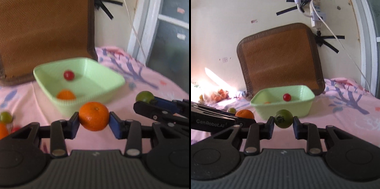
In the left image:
1. To grasp the red tomato at 69,75, what opening width is needed, in cm?
3.1
2. Is the brown woven mat at 38,25 or the pink cloth at 38,97 the nearer one?
pink cloth
